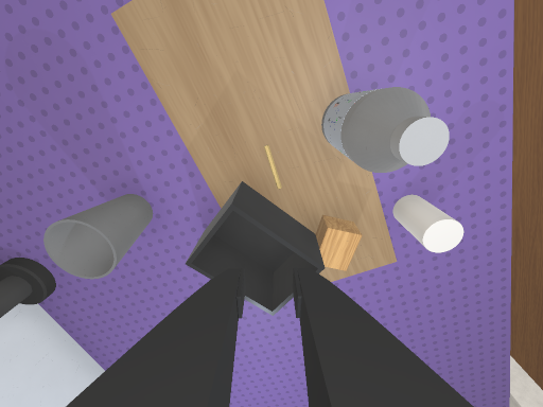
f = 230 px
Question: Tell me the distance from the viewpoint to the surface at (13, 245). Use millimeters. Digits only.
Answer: 396

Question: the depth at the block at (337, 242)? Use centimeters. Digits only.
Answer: 32.7

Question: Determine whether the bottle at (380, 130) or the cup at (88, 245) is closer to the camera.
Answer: bottle

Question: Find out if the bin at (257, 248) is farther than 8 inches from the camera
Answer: Yes

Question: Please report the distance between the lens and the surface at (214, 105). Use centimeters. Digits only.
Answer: 30.0

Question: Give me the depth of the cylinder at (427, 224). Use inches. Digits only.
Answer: 10.9

